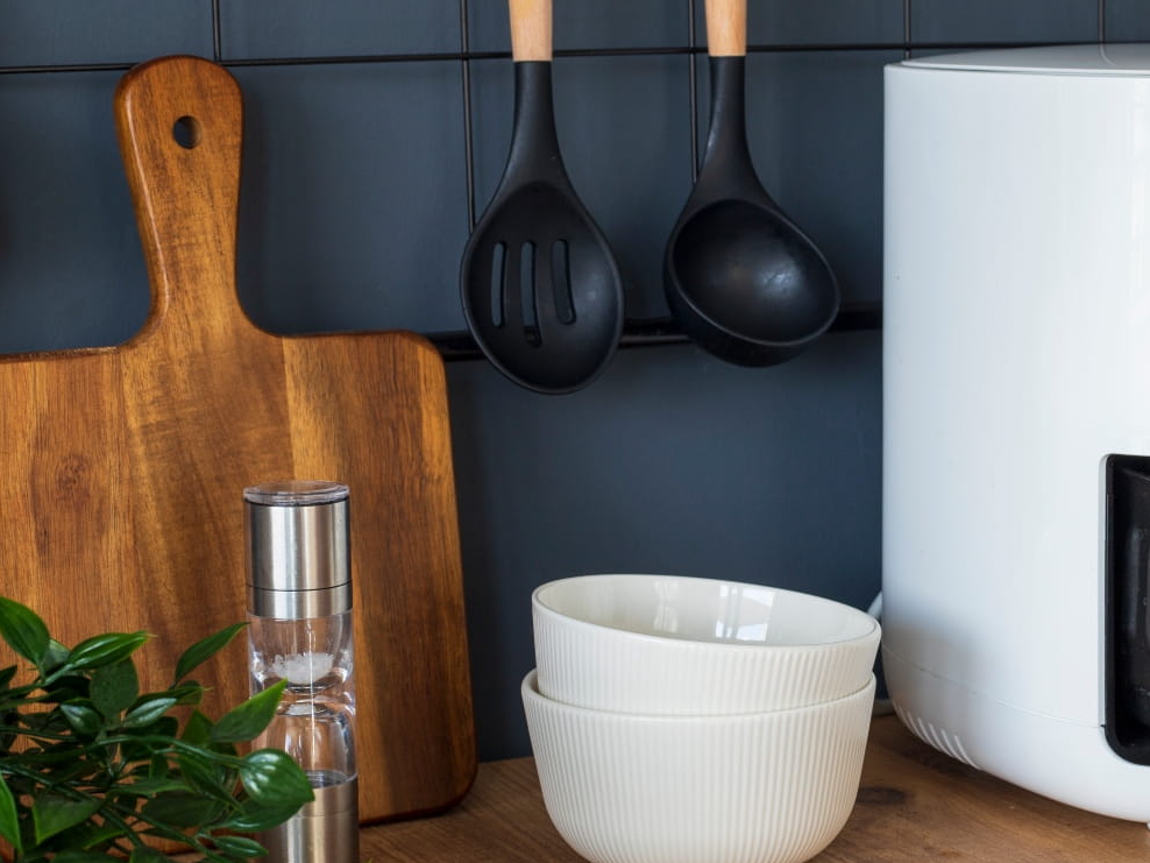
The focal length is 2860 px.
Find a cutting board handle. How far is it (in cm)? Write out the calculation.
Position in the image: (185, 190)
Opposite edges: (171, 57), (201, 341)
Size in pixels = sqrt((201 - 171)^2 + (341 - 57)^2) = 286 px
Real size ≈ 11.3 cm
Depth = focal length * real size / size in pixels = 2860 * 11.3 / 286 = 113.0 cm
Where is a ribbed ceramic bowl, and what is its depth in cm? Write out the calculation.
Position in the image: (695, 644)
Opposite edges: (538, 639), (877, 652)
Size in pixels = sqrt((877 - 538)^2 + (652 - 639)^2) = 339 px
Real size ≈ 13.1 cm
Depth = focal length * real size / size in pixels = 2860 * 13.1 / 339 = 110.5 cm
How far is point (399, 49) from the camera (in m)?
1.225
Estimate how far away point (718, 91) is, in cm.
124.6
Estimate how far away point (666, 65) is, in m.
1.284
